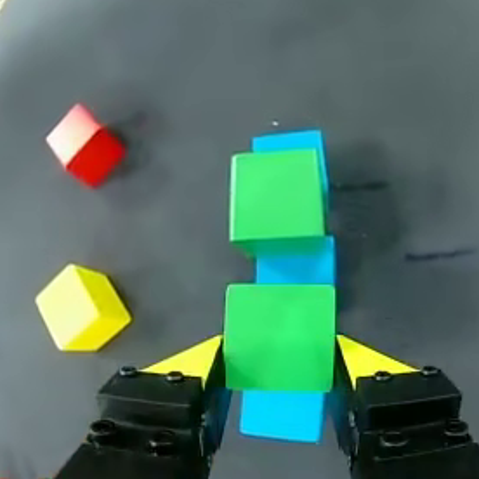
Moving the blue cube @ (275,415) horizontally to reach the red cube @ (82,143): right or left?
Answer: left
Toward which side of the frame must the yellow cube @ (82,308) be moved to get to the blue cube @ (275,415)? Say left or right.
Answer: right
Check this for me: is the green cube @ (278,325) wider than 1 cm? (yes/no)
Answer: Yes
